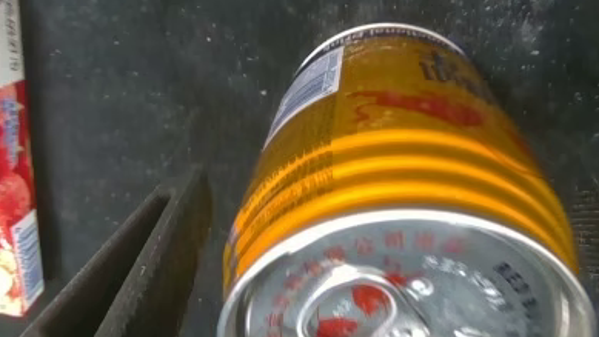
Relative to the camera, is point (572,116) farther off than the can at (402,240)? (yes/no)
yes
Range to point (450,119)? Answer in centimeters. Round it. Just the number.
8
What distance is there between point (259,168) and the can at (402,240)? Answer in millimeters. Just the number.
36
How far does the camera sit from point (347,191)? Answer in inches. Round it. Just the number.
3
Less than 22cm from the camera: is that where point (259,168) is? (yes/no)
yes
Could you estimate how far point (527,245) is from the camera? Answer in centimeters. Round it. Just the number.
6
